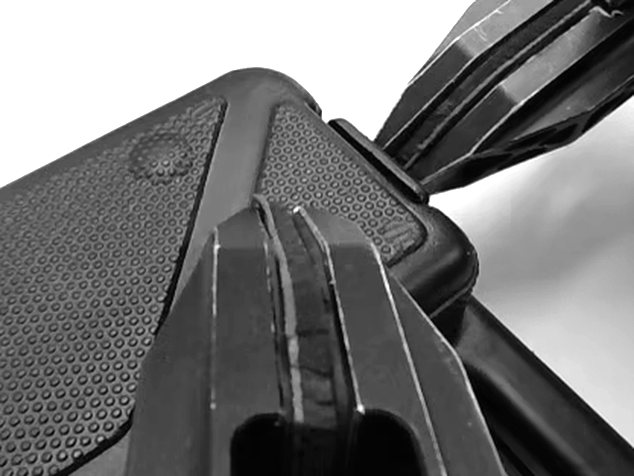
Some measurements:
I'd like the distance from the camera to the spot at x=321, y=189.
Depth: 4.2 in.
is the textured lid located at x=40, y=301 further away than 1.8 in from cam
Yes
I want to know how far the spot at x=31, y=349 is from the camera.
It's about 3.4 in away.
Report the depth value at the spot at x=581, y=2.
It's 4.7 in away.
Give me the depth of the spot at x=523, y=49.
I'd estimate 4.5 in.
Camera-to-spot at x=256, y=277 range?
The camera is 2.6 in from the spot at x=256, y=277.
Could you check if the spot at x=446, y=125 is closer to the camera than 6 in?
Yes
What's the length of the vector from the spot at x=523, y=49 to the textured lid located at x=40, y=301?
Around 3.8 in, point to point.
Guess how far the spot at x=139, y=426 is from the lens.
2.2 in, roughly.
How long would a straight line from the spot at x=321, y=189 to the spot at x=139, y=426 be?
roughly 2.3 in
